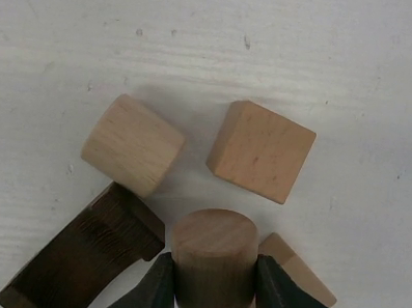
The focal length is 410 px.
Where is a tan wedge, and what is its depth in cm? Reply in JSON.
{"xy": [303, 275], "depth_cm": 17.4}
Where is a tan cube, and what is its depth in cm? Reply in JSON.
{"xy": [261, 151], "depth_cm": 14.6}
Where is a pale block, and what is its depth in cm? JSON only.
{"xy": [133, 143], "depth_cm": 14.0}
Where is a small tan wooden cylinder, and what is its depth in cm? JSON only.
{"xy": [213, 255], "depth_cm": 12.6}
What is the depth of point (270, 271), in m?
0.121
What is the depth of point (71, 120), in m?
0.161
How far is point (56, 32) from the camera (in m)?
0.153
